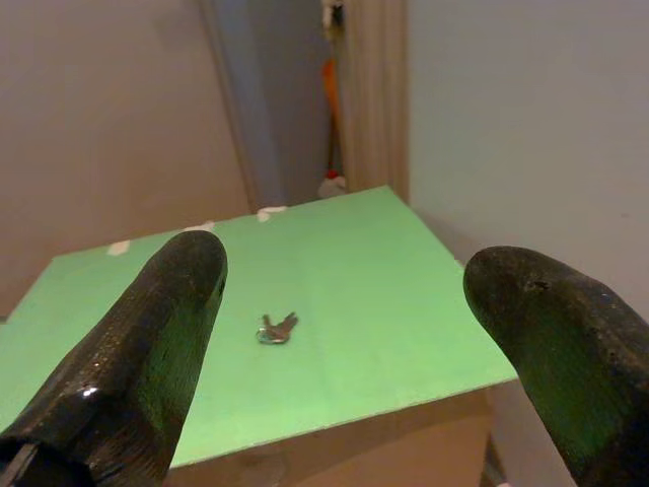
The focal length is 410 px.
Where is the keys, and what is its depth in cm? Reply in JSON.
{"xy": [274, 330], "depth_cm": 42.5}
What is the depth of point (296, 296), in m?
0.470
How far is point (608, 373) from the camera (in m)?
0.061
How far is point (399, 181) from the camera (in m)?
0.864
